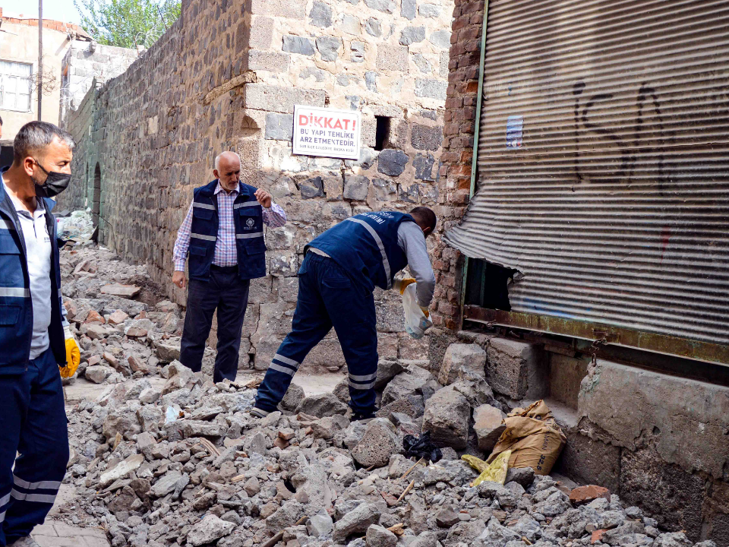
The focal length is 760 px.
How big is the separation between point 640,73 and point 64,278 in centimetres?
1015

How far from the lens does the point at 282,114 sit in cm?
702

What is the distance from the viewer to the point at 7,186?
307 centimetres

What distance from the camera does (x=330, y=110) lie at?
7218 mm

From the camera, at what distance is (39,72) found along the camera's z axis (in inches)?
1127

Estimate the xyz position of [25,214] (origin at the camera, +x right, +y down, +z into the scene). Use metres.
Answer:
(-1.35, -0.24, 3.07)

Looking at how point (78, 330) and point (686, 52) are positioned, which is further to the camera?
point (78, 330)

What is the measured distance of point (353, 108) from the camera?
7368 millimetres

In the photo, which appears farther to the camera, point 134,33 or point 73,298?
point 134,33

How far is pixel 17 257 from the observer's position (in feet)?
9.68

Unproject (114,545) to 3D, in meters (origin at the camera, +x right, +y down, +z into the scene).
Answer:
(-1.23, 1.33, 3.76)

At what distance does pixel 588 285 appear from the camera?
405 centimetres

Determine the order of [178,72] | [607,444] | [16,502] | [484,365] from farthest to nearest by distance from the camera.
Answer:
[178,72] > [484,365] > [607,444] > [16,502]

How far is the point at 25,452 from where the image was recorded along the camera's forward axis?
312cm

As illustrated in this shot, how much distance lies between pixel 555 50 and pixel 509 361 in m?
1.82

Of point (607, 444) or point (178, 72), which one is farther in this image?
point (178, 72)

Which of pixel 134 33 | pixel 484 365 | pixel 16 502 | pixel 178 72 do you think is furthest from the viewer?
pixel 134 33

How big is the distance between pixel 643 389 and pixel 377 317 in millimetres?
4114

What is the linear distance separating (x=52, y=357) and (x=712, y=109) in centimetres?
311

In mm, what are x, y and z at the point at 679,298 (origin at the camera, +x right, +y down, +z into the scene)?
(1482, 116, 3590)

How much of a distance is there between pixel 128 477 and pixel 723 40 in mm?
3785

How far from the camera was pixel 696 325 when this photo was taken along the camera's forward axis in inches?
138

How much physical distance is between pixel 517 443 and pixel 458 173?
6.30 ft
